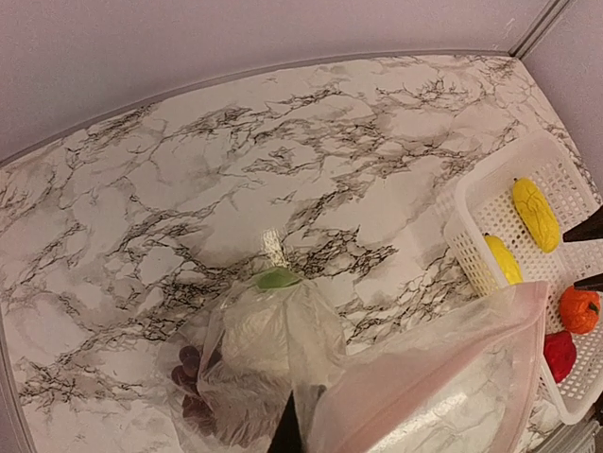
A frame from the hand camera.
camera-to-point at (x=311, y=17) distance:
40.9 centimetres
direct distance the point at (x=376, y=20)–the point at (x=157, y=127):
38.6 centimetres
sensor-to-point at (x=560, y=365) distance:
28.9 centimetres
the point at (x=319, y=232) range from camera:
38.6 centimetres
